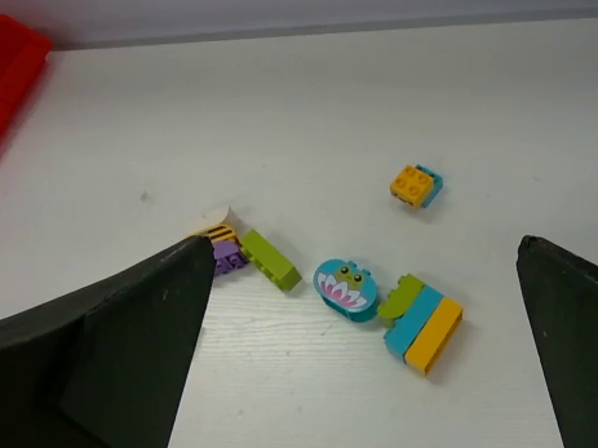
Input: How far off are the gripper fingertips from the lime green brick at pixel [256, 248]?
Output: 14.4 inches
